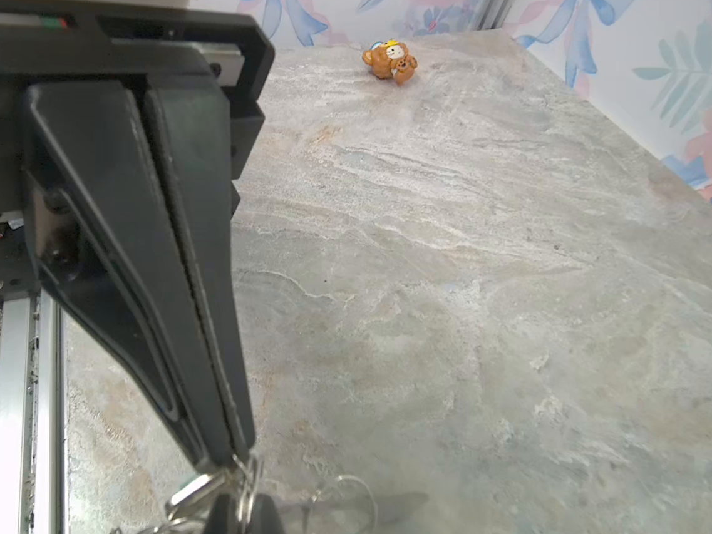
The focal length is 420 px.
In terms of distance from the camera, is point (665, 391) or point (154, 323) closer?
point (154, 323)

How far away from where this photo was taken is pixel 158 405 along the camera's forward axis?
9.7cm

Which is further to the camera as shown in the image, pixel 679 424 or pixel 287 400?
pixel 679 424

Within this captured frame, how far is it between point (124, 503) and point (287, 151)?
380 millimetres

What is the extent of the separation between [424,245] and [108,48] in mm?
393

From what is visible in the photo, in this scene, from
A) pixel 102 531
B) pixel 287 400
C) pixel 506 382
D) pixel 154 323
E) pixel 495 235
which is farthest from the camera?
pixel 495 235

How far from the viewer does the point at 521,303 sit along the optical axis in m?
0.45

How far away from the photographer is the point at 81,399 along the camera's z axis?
0.898 feet

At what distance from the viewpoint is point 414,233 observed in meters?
0.47

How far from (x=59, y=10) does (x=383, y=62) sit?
0.58 m

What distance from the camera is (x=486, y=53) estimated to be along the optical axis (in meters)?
0.75

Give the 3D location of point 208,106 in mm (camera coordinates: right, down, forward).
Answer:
(-37, -37, 99)

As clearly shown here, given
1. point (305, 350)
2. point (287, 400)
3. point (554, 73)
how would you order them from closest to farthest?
point (287, 400)
point (305, 350)
point (554, 73)

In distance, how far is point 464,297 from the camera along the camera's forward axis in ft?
1.42

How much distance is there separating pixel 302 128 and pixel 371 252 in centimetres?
19.6

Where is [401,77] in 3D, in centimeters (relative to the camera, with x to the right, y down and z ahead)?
(5.5, -24.4, 62.4)

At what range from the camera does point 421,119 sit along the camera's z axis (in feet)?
1.97

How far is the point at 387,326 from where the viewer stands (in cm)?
38.8

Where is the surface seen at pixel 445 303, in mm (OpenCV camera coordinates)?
(76, 32, 421)

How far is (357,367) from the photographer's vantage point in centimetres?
35.5

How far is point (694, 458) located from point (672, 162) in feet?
1.33

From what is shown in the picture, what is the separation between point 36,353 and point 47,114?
0.999 feet

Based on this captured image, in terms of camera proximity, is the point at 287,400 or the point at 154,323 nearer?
the point at 154,323
